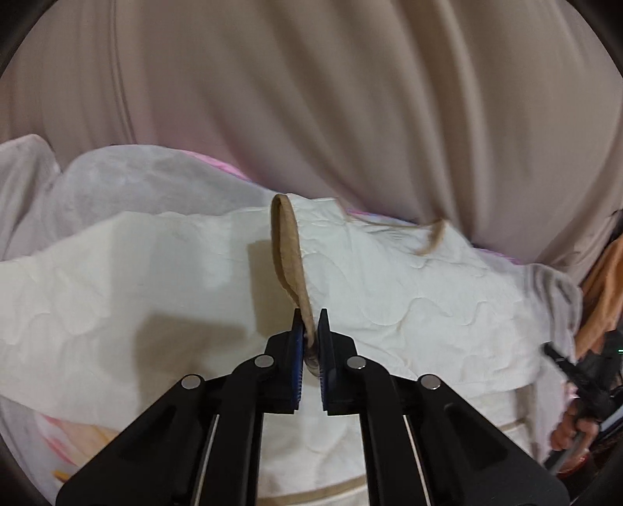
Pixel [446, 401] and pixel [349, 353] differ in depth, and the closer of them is pixel [446, 401].
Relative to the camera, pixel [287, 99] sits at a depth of twenty-six centimetres.
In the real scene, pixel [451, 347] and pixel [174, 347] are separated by twenty-seven centimetres, point to point.
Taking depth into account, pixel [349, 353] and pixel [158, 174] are thirty centimetres apart.
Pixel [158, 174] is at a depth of twenty-five centimetres.
